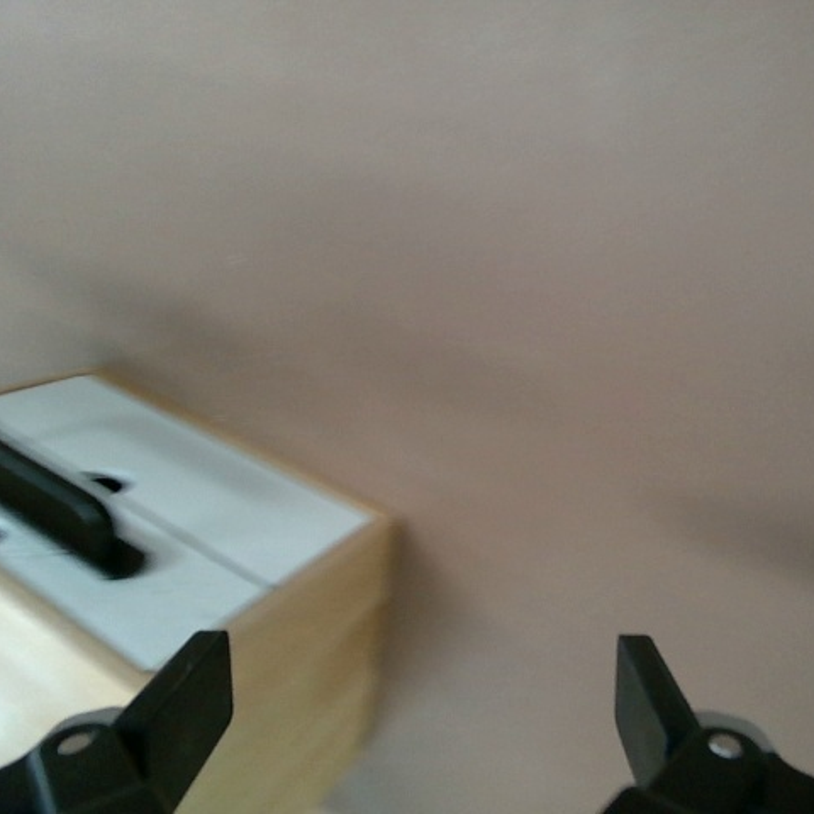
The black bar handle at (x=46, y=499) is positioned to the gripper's left.
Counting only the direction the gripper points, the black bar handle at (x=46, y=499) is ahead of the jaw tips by 8.4 inches.
